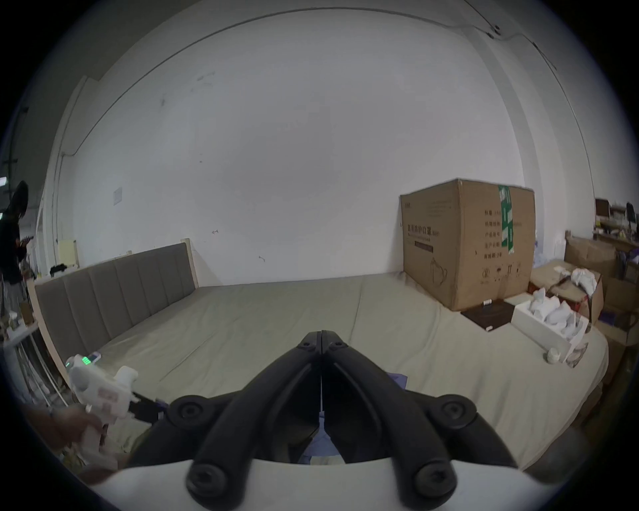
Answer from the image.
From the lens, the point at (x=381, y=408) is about 5 centimetres away.
